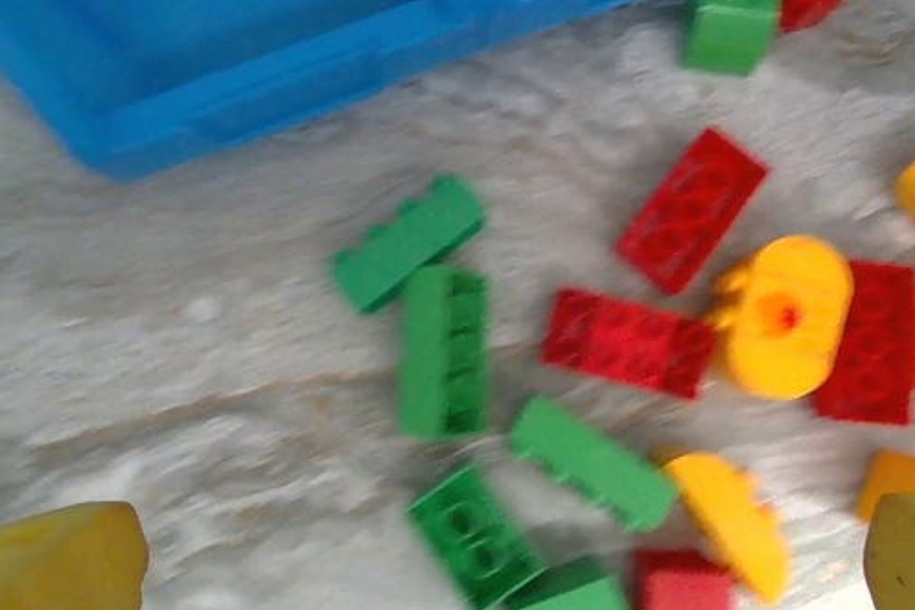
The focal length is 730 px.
Can you estimate how wide the orange-yellow lego at (779, 321) actually is (millimeters)? Roughly is fine.
=> 44
If I drew a straight line from the green lego at (431, 225) to the orange-yellow lego at (779, 321), how long would it be (millimeters)? Roughly is fine.
=> 137
Work out how long the orange-yellow lego at (779, 321) is. Measure in millimeters. Roughly is fine.
=> 63
